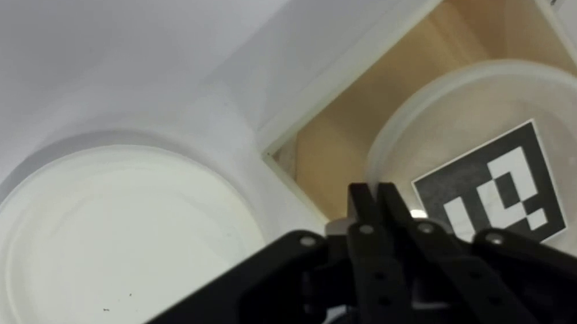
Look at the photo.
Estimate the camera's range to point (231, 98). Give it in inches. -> 9.1 in
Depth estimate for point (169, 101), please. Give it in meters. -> 0.227 m
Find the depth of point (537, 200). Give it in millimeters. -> 185 mm
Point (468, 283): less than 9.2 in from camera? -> yes
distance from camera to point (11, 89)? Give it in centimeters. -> 21.6 cm
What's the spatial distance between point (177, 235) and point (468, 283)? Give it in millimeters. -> 178 mm
